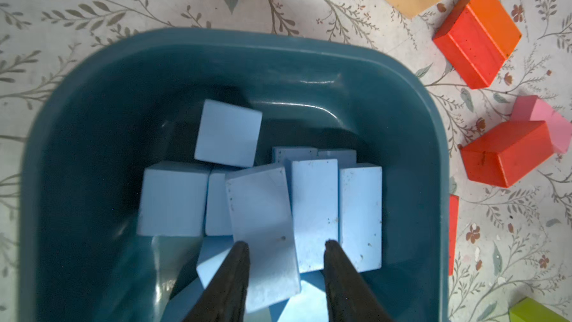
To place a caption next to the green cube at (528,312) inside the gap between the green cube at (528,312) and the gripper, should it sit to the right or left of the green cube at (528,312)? left
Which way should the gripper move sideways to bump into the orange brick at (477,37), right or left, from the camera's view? right
